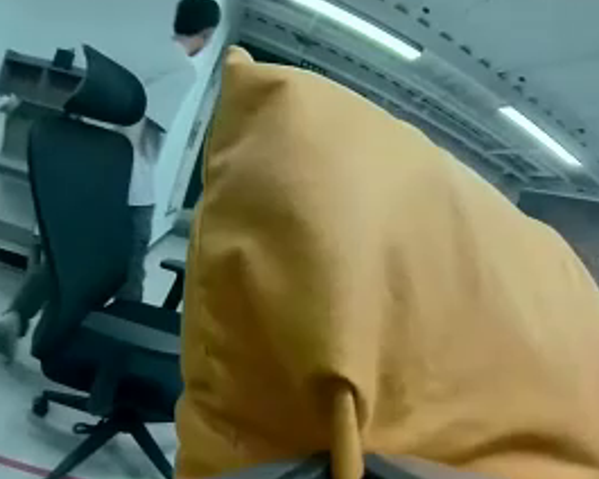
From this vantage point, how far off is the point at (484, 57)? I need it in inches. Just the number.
111.0

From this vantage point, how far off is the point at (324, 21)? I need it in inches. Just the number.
125.9

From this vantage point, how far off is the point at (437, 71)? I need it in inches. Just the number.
137.9

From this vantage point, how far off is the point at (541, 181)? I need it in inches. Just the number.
181.5

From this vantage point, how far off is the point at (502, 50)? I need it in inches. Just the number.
100.7

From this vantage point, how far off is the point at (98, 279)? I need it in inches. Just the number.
36.2

